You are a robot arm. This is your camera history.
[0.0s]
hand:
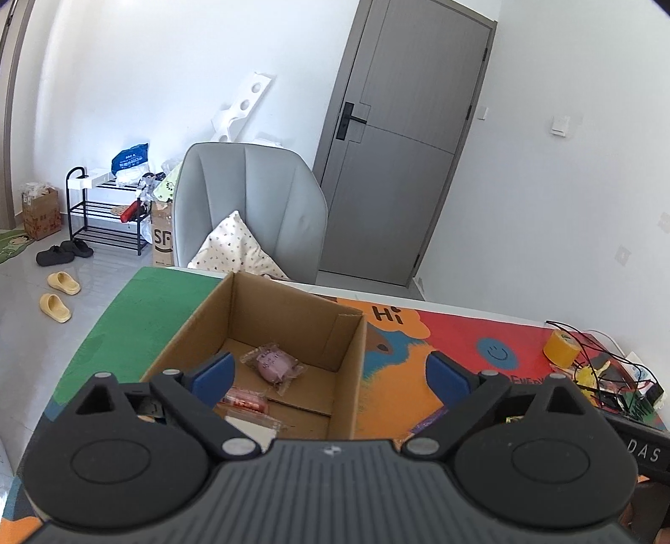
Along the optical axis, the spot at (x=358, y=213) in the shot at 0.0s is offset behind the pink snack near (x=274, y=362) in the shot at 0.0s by 1.59 m.
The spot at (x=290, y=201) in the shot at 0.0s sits 0.89 m from the camera.
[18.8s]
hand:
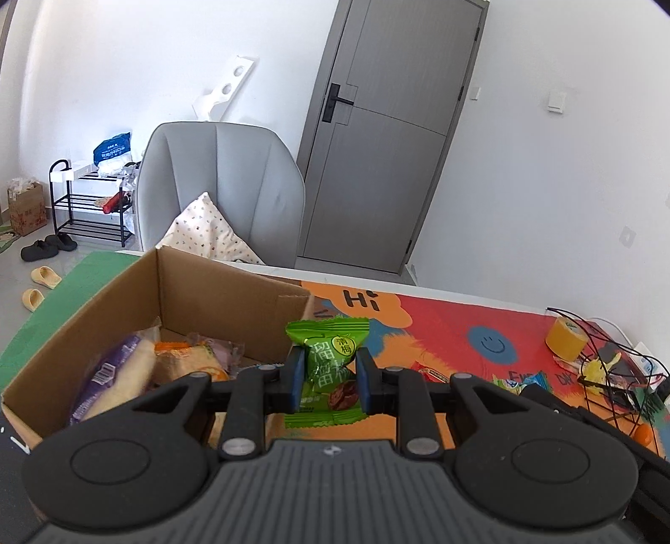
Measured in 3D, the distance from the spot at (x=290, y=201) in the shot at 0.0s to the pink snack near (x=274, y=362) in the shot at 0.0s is 0.65 m.
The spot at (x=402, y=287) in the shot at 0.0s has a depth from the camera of 2.17 m.
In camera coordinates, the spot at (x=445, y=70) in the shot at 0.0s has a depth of 1.49 m.
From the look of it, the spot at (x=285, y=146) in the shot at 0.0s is 1.66 m from the camera.
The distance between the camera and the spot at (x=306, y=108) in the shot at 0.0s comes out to 1.57 m.
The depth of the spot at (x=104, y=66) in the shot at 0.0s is 1.22 m.
